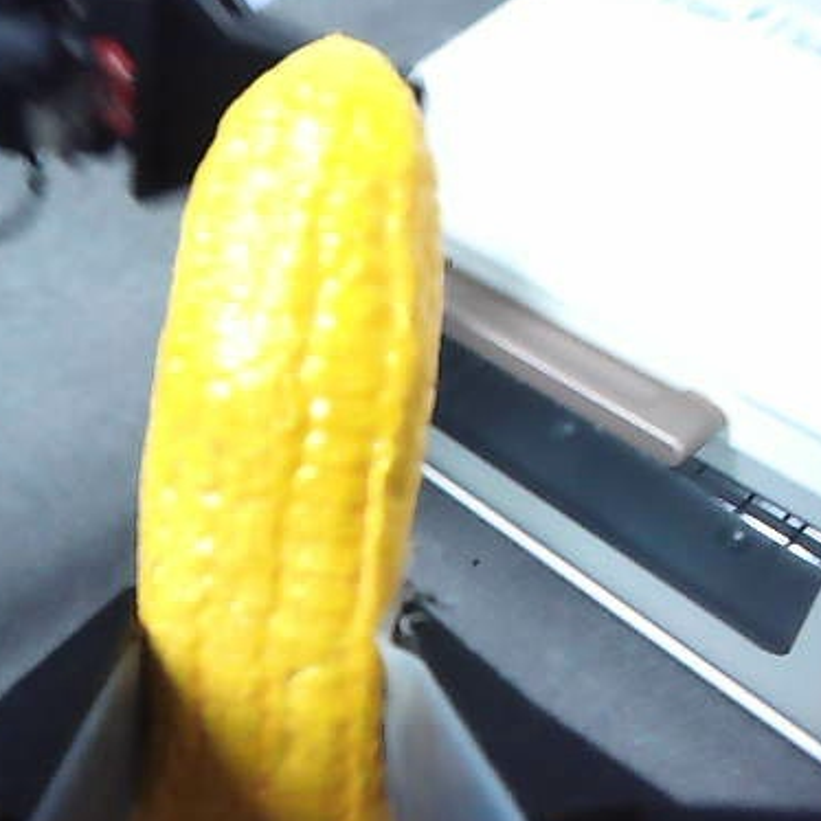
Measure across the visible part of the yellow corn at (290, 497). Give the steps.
True size ~ 3.2 cm
Edge pixels: (141, 489), (412, 505)
Size in pixels = sqrt((412 - 141)**2 + (505 - 489)**2) = 271 px
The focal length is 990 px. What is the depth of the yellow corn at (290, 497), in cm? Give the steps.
Depth = focal length * true size / size in pixels = 990 * 3.2 / 271 = 11.7 cm
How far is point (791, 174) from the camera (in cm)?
37.7
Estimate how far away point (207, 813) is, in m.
0.113
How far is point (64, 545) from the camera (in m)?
0.563
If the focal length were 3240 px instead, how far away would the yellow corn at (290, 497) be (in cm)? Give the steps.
Depth = focal length * true size / size in pixels = 3240 * 3.2 / 271 = 38.3 cm
